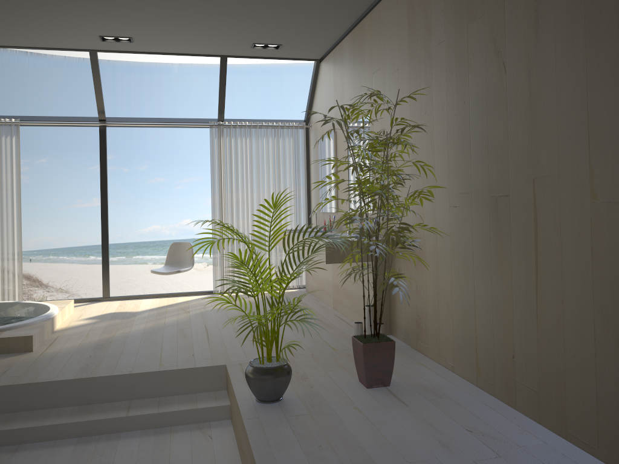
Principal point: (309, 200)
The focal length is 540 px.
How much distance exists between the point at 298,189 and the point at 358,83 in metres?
2.08

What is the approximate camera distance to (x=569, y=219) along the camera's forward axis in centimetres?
232

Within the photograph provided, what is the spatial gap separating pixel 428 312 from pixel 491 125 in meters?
1.41

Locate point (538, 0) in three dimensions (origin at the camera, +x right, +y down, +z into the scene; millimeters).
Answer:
(1064, -926, 2482)

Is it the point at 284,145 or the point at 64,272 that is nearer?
the point at 284,145

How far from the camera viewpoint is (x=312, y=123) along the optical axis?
21.9 feet

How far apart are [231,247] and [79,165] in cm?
1081

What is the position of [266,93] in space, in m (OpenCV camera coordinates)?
(-1.34, -3.35, 16.79)

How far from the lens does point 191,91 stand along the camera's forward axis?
1656cm

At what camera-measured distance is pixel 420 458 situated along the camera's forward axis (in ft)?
7.30

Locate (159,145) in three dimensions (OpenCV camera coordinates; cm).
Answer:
(-459, -167, 1633)

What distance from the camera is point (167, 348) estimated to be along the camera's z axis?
4058 millimetres

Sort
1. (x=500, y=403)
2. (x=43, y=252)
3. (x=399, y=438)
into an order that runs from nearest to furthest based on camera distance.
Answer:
(x=399, y=438) < (x=500, y=403) < (x=43, y=252)

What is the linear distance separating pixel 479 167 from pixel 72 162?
14.7 metres

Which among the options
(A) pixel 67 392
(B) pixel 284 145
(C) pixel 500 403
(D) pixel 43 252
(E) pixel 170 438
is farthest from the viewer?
(D) pixel 43 252

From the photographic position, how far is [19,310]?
5.37m

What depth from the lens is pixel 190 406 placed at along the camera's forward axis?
3.33m

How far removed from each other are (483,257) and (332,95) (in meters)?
3.25

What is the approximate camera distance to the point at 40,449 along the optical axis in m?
3.00

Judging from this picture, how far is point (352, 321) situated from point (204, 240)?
12286 millimetres

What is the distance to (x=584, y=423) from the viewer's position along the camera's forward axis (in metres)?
2.26

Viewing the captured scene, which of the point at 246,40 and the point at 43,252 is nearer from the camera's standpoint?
the point at 246,40

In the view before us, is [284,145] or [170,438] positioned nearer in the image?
[170,438]
